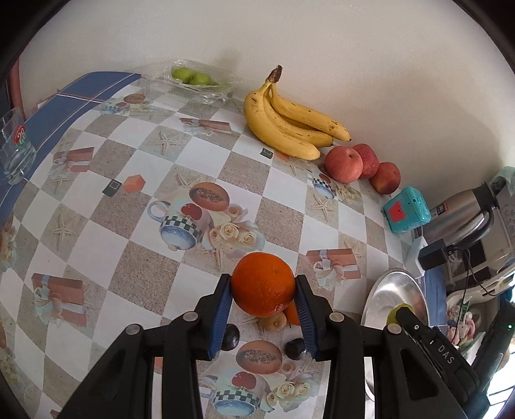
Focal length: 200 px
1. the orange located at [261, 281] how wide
0.036 m
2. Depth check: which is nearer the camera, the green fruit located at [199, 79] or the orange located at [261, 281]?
The orange
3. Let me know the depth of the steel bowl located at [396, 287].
0.289 m
